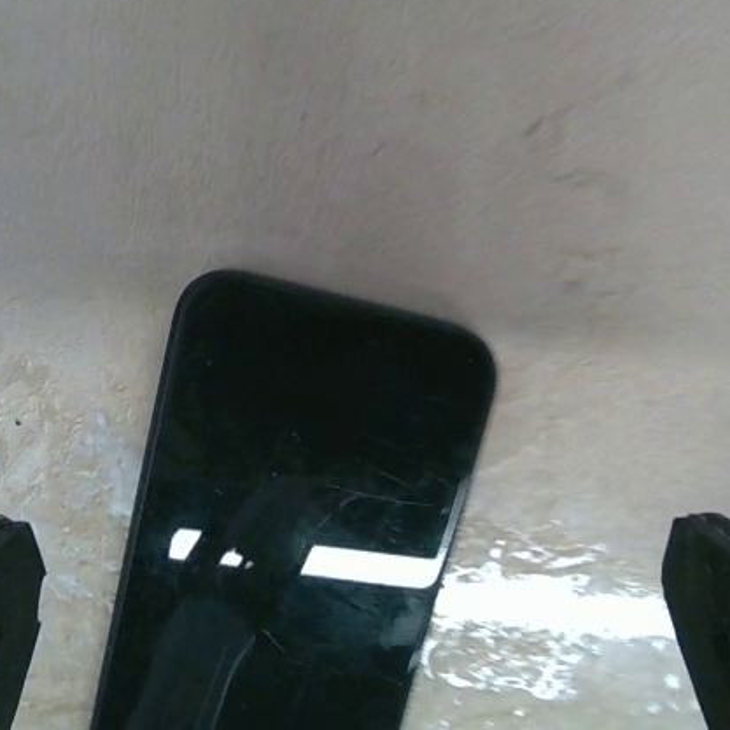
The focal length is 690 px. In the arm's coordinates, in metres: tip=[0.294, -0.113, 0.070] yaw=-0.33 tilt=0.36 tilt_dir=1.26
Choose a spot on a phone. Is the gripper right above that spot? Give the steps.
Phone: pixel (322, 415)
Spot straight below the gripper: (353, 445)
Error right in the image ≈ -0.006 m
Error up in the image ≈ 0.006 m
Image right, in the arm's axes = (cos(yaw), sin(yaw)) = (cos(-0.33), sin(-0.33)) = (0.946, -0.324)
Image up, in the arm's axes = (-sin(yaw), cos(yaw)) = (0.324, 0.946)
Move = error right × image right + error up × image up = -0.006 × (0.946, -0.324) + 0.006 × (0.324, 0.946) = (-0.004, 0.008) m
Goal = tip + move = (0.294, -0.113) + (-0.004, 0.008) = (0.290, -0.105) m
Distance to move = √((-0.004)² + 0.008²) = 0.009 m
Lined up (within 0.02 m)? 0.009 < 0.02, so yes
